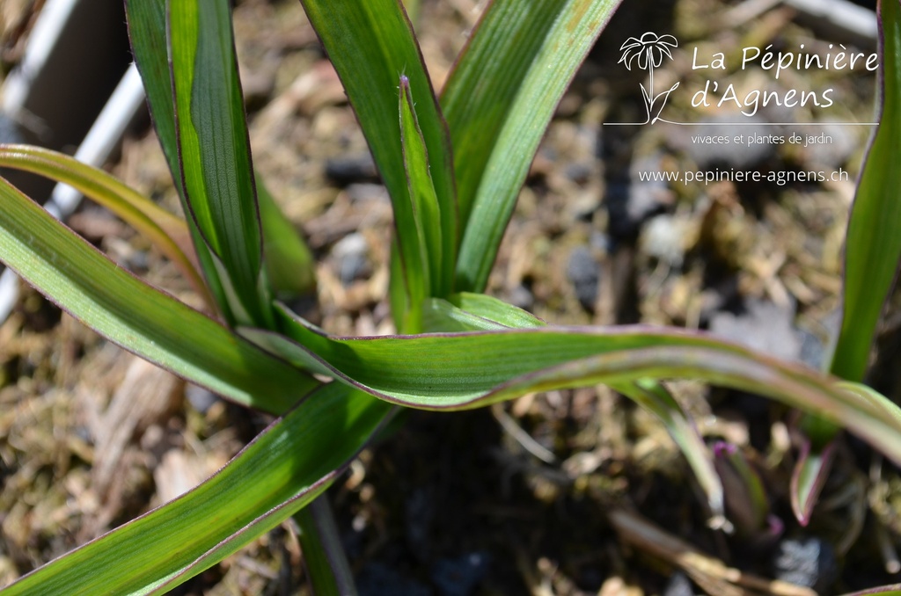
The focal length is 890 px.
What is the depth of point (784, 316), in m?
0.205
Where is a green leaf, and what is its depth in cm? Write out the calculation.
Location: (638, 389)
Endpoints: (433, 298), (721, 487)
Size in the image = √((721 − 433)² + (487 − 298)²) = 344 px
Physical size ≈ 6.0 cm
Distance = focal length × physical size / size in the image = 890 × 6.0 / 344 = 15.5 cm
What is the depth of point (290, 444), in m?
0.152
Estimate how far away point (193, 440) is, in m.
0.194
